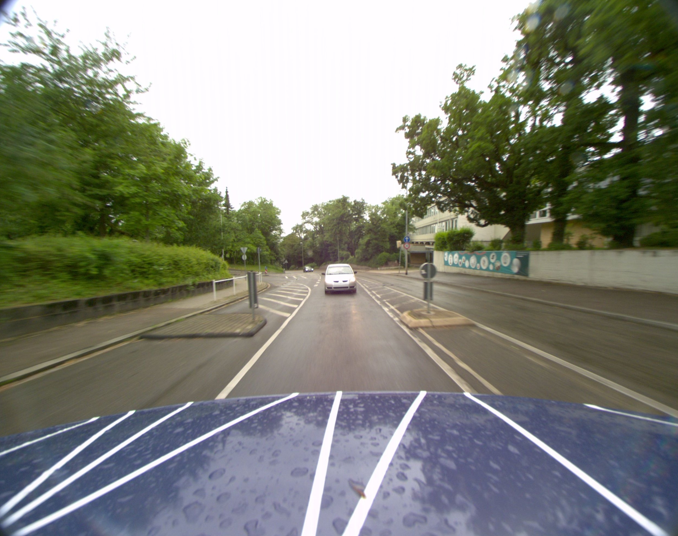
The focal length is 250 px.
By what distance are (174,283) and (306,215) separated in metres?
65.4

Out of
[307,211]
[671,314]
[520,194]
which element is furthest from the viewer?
[307,211]

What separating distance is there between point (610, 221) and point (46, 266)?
18968mm

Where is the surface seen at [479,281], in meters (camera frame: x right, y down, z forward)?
(8.94, 0.87, 15.77)

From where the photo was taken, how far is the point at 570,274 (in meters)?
11.2

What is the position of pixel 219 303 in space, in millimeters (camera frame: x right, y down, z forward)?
(-5192, 1520, 10822)

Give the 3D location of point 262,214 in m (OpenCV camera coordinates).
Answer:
(-16.82, -11.79, 54.50)

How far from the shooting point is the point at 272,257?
58.2 m

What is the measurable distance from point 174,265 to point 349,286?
8434mm

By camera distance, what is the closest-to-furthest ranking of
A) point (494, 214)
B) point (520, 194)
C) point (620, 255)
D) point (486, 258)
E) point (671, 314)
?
point (671, 314) < point (620, 255) < point (520, 194) < point (494, 214) < point (486, 258)

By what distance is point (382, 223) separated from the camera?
4239cm

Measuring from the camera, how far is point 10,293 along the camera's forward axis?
5.80 metres

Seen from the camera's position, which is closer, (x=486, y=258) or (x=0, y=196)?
(x=0, y=196)

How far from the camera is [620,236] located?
974 centimetres

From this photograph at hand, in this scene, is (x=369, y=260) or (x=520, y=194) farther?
(x=369, y=260)

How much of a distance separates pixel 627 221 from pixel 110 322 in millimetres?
17814

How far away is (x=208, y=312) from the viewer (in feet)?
29.5

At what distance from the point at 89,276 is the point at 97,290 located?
0.57 meters

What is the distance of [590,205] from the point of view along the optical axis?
9.69 meters

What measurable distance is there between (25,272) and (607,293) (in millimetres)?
18487

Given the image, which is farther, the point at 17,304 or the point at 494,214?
the point at 494,214

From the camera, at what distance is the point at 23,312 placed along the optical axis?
5.56 m

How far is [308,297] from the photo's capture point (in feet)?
41.0
